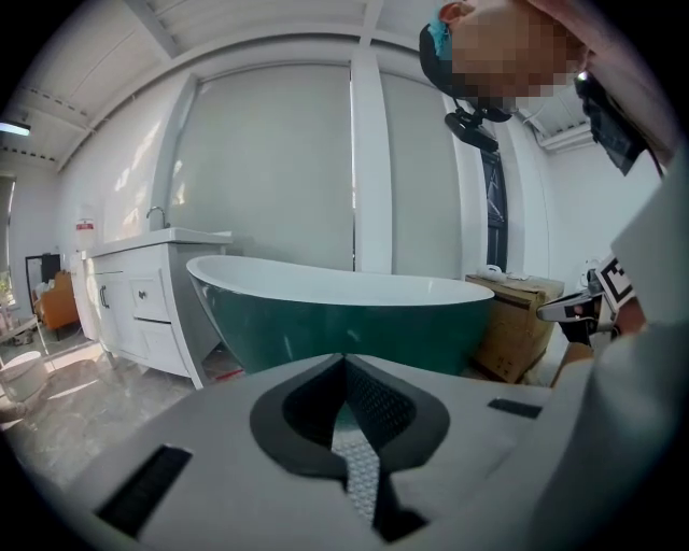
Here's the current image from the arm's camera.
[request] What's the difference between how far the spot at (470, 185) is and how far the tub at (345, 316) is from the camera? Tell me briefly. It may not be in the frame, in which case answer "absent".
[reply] The spot at (470, 185) is farther by 799 millimeters.
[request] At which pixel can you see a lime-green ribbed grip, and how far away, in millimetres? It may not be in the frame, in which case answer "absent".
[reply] absent
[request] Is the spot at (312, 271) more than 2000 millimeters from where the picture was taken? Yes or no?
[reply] No
